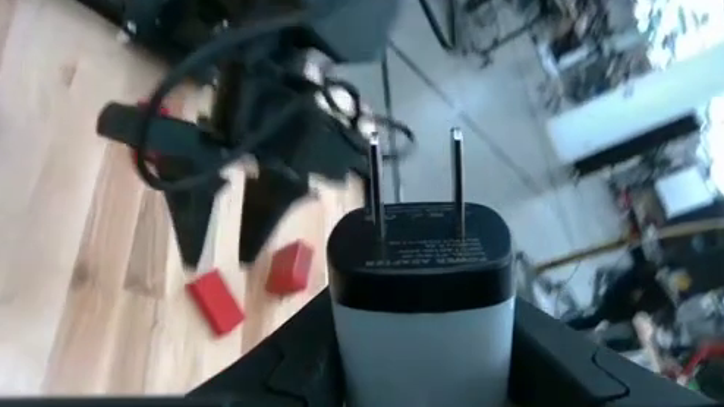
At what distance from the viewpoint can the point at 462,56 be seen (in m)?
4.930

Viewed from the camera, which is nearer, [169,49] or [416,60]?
[169,49]

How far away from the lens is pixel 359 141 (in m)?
0.314

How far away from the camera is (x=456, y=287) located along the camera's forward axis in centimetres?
7.1

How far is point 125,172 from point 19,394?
216 millimetres

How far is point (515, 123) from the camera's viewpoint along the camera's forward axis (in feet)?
16.713

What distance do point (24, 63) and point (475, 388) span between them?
51.0cm

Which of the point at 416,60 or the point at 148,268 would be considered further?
the point at 416,60

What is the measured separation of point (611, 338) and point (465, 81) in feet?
9.041

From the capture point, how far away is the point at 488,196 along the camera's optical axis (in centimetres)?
389.0

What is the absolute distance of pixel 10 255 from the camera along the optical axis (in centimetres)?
37.0

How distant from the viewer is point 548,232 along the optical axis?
461.7 cm

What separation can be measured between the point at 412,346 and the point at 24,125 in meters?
0.464

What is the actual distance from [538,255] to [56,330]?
424.4 centimetres

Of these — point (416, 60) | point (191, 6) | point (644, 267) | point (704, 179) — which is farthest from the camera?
point (704, 179)

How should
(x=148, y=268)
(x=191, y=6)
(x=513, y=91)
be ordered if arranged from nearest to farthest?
1. (x=148, y=268)
2. (x=191, y=6)
3. (x=513, y=91)

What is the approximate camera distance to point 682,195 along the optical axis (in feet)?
14.033

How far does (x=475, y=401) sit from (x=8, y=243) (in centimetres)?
41.5

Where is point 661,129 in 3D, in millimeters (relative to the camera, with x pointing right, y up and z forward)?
(2869, 708, 4474)

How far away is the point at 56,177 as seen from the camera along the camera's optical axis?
420 mm

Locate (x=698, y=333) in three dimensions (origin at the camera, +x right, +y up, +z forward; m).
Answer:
(2.123, -0.817, 2.889)

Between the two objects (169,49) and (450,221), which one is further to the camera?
(169,49)

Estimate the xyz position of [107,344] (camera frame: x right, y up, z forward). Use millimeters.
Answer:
(-213, -119, 398)
